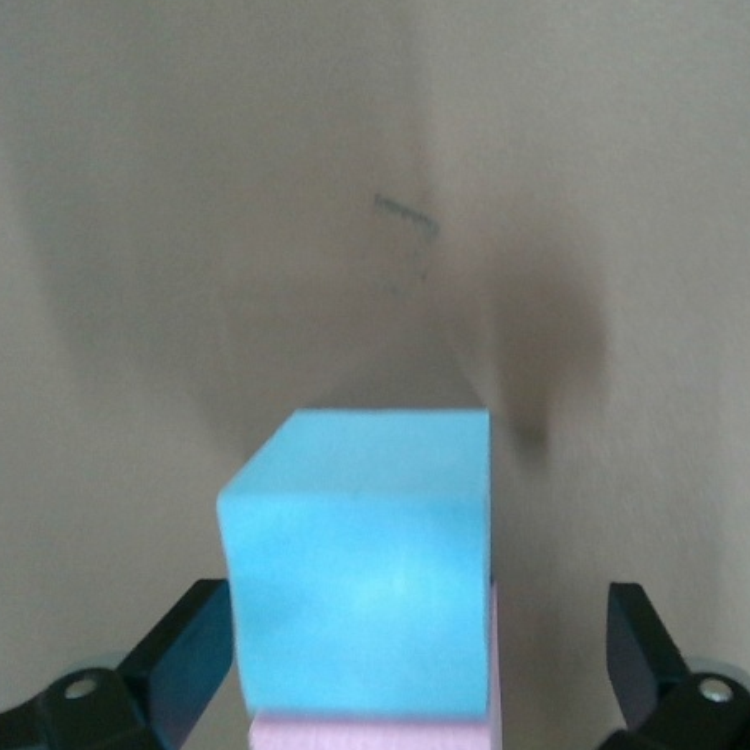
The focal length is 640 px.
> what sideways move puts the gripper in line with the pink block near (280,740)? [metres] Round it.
Left by 0.03 m
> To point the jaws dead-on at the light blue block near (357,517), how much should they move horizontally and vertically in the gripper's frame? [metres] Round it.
Left by 0.01 m, then up by 0.03 m
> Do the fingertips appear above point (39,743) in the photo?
Yes
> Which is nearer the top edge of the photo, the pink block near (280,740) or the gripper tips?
The gripper tips
